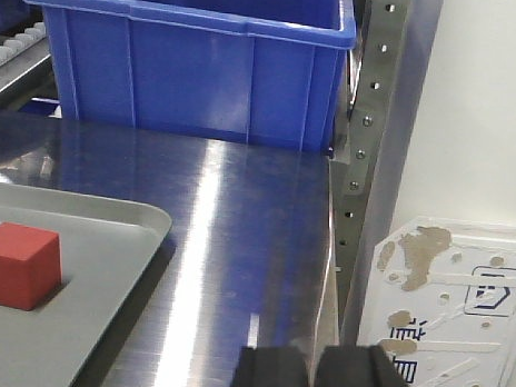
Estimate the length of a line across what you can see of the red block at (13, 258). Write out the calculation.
Actual size: about 4.9 cm
Endpoints: (13, 224), (13, 307)
Size in the image = 307 - 224 = 83 px
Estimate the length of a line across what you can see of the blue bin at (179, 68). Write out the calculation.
Actual size: about 31.4 cm
Endpoints: (55, 68), (341, 68)
Size in the image = 341 - 55 = 286 px
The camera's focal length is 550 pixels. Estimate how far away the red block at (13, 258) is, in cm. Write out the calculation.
Distance = focal length * actual size / size in the image = 550 * 4.9 / 83 = 32.5 cm
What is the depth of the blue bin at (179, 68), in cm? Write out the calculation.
Distance = focal length * actual size / size in the image = 550 * 31.4 / 286 = 60.4 cm
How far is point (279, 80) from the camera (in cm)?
60.4
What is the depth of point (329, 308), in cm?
36.9
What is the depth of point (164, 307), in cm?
34.5
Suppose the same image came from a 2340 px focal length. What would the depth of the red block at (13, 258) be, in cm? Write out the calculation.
Distance = focal length * actual size / size in the image = 2340 * 4.9 / 83 = 138.1 cm
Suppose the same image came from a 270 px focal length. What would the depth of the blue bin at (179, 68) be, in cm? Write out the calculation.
Distance = focal length * actual size / size in the image = 270 * 31.4 / 286 = 29.6 cm
